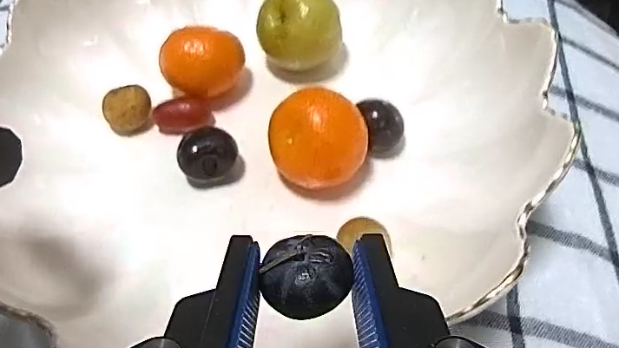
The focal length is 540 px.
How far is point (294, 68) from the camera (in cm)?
30.7
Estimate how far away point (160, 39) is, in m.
0.32
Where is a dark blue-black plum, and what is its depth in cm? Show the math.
Location: (306, 276)
Edge pixels: (306, 235), (306, 318)
Span in the image = 318 − 235 = 83 px
Actual span ≈ 1.9 cm
Depth = focal length × actual span ÷ span in the image = 540 × 1.9 ÷ 83 = 12.4 cm
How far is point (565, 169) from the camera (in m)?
0.17
